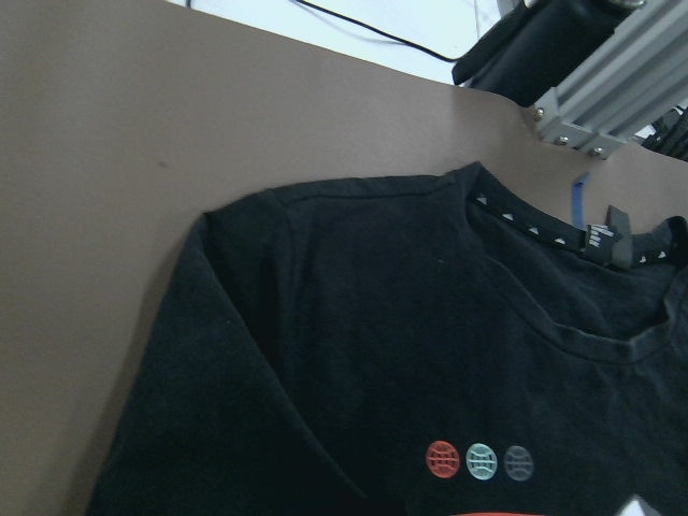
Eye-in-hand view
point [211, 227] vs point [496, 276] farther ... point [496, 276]
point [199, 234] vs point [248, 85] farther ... point [248, 85]
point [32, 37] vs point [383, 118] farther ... point [383, 118]
